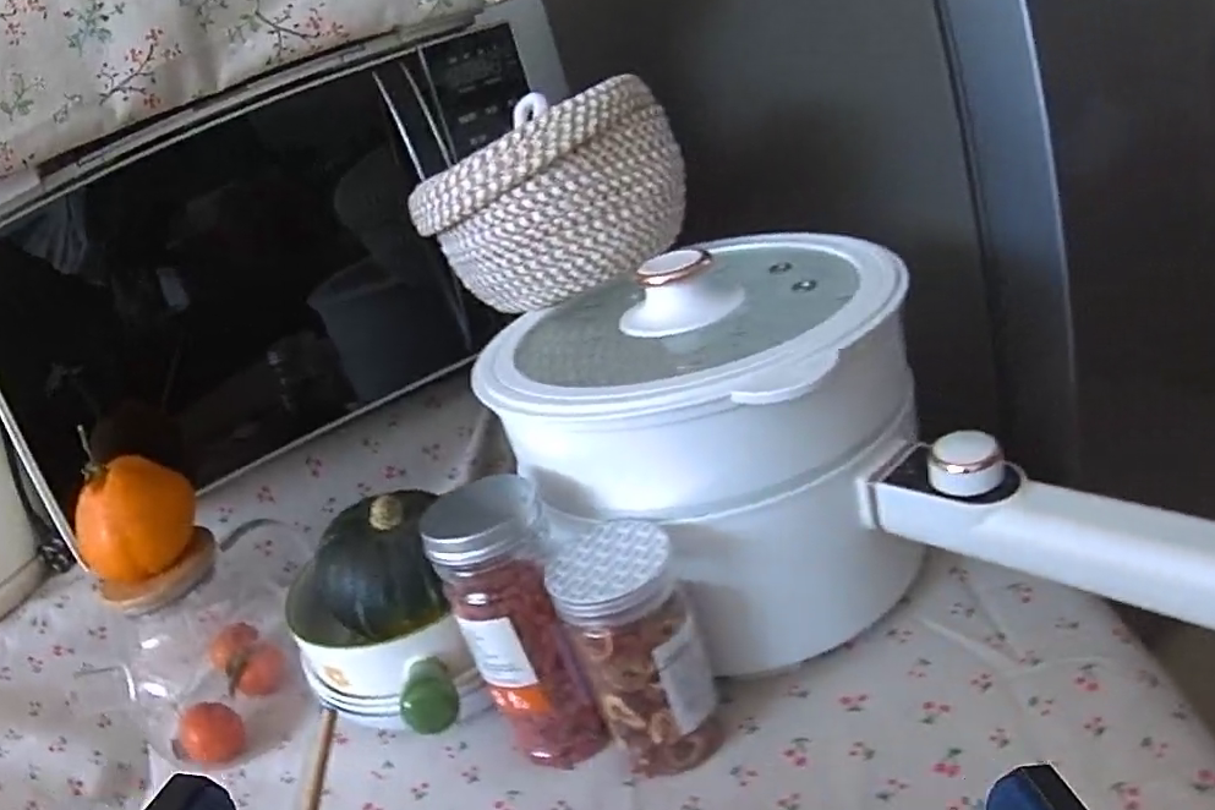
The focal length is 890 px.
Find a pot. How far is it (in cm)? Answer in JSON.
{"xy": [732, 393], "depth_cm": 37.4}
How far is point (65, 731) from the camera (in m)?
0.618
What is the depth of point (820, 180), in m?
0.692
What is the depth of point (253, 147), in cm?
55.6
